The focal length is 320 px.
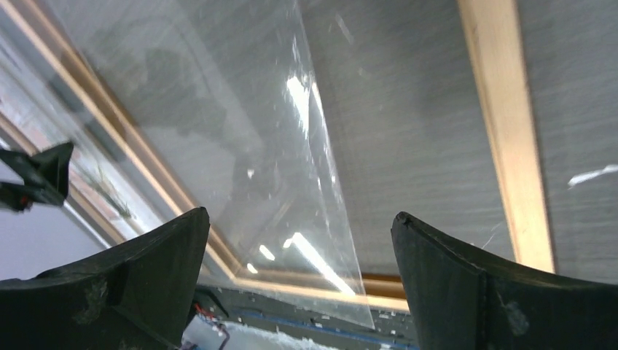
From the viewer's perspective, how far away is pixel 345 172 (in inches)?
9.14

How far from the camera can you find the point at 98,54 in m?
0.273

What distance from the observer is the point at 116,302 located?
76mm

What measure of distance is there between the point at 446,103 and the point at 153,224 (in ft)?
1.416

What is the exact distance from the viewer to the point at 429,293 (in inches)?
4.09

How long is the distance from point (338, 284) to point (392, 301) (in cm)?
6.5

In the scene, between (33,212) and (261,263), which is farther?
(33,212)

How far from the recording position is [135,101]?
0.292 m

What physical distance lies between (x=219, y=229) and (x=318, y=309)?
15.8 centimetres

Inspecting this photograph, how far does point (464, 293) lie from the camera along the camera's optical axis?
3.22 inches

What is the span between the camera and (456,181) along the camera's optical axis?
195 mm

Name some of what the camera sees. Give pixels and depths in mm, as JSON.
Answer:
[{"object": "rail", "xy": [503, 131], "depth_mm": 161}, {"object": "pane", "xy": [240, 131], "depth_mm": 255}]

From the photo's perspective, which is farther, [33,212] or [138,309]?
[33,212]

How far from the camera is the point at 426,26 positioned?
0.492 ft

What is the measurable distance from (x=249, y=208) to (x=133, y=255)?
0.232 m

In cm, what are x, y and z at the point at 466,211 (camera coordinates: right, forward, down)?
(10.6, 20.5, 2.1)

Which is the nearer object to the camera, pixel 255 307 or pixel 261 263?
pixel 261 263

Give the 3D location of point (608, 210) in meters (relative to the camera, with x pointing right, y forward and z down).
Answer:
(0.161, 0.165, 0.017)
